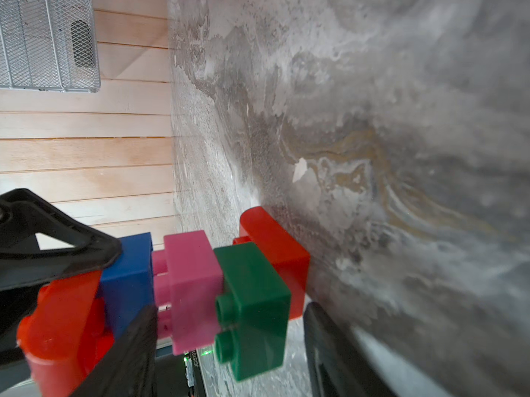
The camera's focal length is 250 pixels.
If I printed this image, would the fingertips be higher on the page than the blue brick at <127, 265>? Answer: No.
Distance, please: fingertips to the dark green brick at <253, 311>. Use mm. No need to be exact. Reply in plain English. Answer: The gap from the gripper tips to the dark green brick at <253, 311> is around 24 millimeters.
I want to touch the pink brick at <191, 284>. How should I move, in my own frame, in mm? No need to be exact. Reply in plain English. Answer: My fingers reach the pink brick at <191, 284> once I move 14 millimeters left, 22 millimeters up and 4 millimeters back.
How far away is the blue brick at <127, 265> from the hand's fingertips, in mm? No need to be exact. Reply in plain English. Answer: The straight-line distance between the gripper tips and the blue brick at <127, 265> is 48 millimeters.
